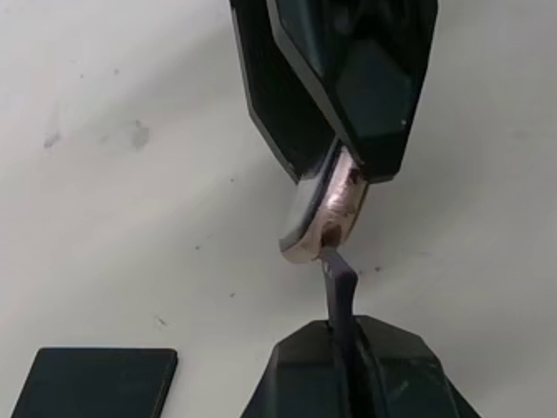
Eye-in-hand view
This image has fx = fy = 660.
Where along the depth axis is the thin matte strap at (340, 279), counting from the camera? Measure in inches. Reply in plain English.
In camera coordinates, the thin matte strap at (340, 279) has a depth of 3.6 in.

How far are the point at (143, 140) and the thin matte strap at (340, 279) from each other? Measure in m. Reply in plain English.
From the point at (143, 140) to the thin matte strap at (340, 279) it is 0.189 m.

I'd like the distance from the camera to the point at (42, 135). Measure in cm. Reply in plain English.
The point at (42, 135) lies at roughly 31.0 cm from the camera.

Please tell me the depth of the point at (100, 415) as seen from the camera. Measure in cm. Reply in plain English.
The range from the camera to the point at (100, 415) is 18.4 cm.

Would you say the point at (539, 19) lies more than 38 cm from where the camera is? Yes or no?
No.

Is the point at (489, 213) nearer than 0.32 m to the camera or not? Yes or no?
Yes.

